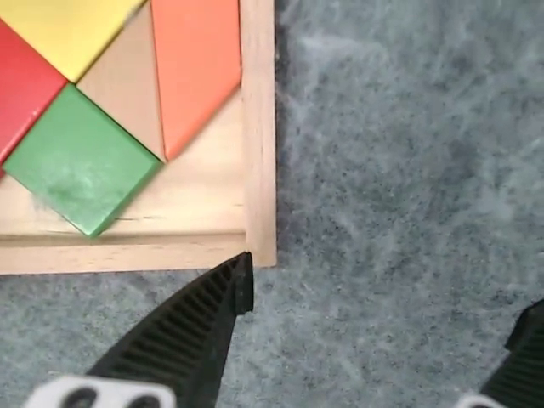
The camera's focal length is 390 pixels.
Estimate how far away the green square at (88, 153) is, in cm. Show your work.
True size ≈ 3.7 cm
Endpoints: (46, 202), (115, 123)
Size in the image = √((115 - 46)² + (202 - 123)²) = 105 px
Depth = focal length × true size / size in the image = 390 × 3.7 / 105 = 13.7 cm
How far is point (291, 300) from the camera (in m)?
0.151
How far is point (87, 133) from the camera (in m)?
0.127
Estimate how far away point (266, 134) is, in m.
0.128
